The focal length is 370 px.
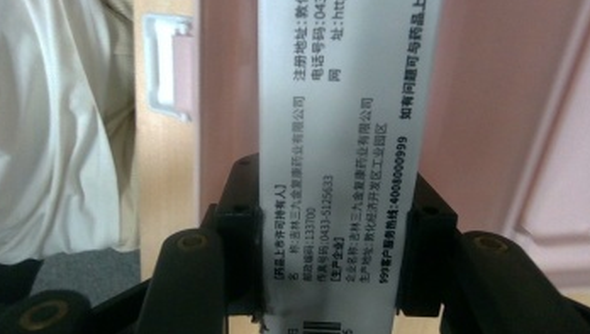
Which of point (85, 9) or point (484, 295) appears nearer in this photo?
point (484, 295)

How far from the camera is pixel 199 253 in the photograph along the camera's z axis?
0.222 feet

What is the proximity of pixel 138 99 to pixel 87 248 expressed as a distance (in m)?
0.194

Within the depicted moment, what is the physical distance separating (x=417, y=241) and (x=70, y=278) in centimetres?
124.3

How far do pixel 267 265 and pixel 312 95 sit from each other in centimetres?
3.7

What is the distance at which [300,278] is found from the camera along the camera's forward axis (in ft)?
0.258

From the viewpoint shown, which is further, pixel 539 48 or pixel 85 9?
pixel 85 9

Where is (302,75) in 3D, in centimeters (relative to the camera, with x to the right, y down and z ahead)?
(0.1, -1.6, 6.4)

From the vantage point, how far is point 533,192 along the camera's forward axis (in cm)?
24.9

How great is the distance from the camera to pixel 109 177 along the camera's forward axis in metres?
0.330

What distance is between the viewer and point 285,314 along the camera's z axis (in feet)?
0.268

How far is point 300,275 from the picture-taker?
78 mm

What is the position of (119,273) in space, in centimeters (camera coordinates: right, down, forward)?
(-51.5, 31.4, 106.0)

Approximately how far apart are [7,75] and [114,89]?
0.247 feet

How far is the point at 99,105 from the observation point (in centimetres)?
30.0

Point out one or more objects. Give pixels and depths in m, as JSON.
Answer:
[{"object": "carton", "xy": [334, 175], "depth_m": 0.071}]

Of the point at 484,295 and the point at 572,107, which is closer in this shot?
the point at 484,295

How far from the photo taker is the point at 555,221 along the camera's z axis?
0.253 m
